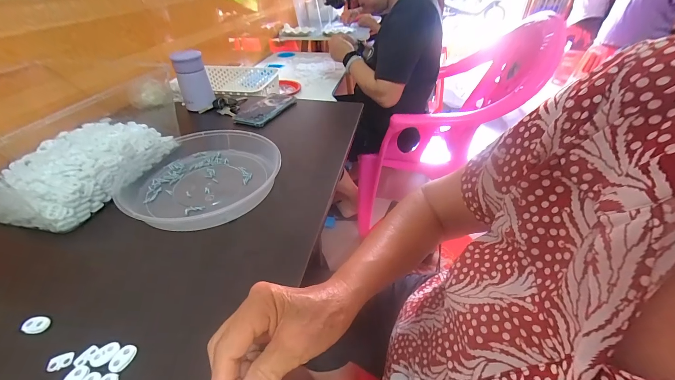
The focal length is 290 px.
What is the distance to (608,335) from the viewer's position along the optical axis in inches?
5.34

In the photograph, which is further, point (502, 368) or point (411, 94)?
point (411, 94)

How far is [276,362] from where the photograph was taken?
20.1cm

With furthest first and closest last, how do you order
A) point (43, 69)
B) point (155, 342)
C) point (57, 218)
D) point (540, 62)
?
point (540, 62) > point (43, 69) > point (57, 218) > point (155, 342)

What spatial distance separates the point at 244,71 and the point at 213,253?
79.0cm

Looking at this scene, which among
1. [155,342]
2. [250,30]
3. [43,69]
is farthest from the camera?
[250,30]

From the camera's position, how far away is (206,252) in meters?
0.366

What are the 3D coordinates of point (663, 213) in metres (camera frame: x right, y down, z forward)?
(0.148, 0.011, 0.130)

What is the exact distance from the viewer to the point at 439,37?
90.8 cm

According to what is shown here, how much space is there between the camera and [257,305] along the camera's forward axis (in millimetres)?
207

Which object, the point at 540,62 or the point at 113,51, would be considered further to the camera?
the point at 540,62

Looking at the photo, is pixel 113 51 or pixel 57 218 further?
pixel 113 51

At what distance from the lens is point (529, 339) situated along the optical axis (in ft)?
0.621

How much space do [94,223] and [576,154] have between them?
55.8 cm

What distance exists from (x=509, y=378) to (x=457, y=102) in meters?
2.505

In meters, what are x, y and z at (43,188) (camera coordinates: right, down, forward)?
(-0.401, -0.002, 0.390)

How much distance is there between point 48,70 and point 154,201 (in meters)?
0.432

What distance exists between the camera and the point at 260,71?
95.1 centimetres

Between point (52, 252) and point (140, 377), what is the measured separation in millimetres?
247

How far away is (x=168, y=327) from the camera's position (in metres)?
0.294

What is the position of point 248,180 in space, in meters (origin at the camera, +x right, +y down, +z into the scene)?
(-0.146, -0.016, 0.471)

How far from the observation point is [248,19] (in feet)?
5.210

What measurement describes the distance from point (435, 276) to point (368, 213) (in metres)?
0.925
